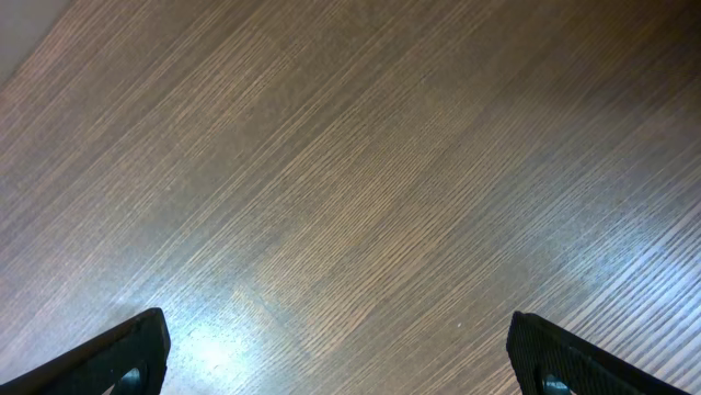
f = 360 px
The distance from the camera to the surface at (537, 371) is 8.3 cm.
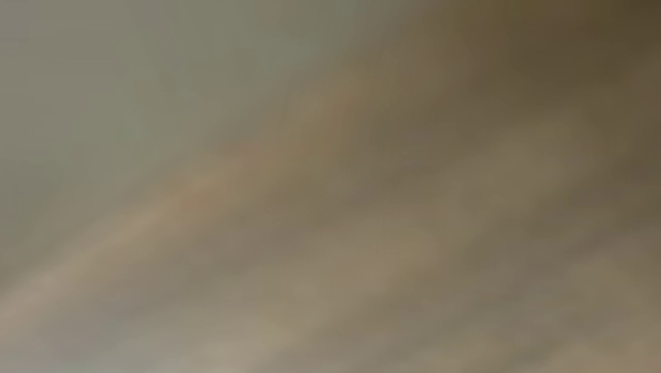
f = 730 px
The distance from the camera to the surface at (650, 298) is 44.6 cm.
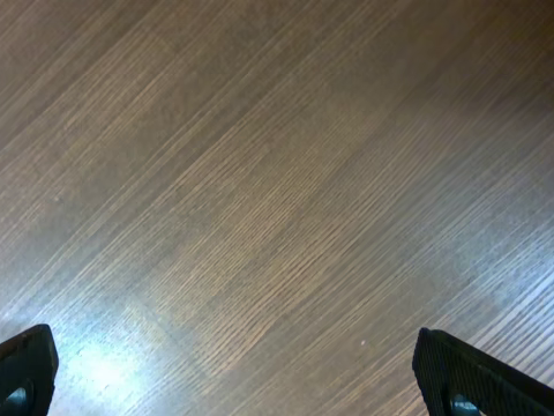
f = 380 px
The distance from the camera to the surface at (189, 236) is 30.4 cm.
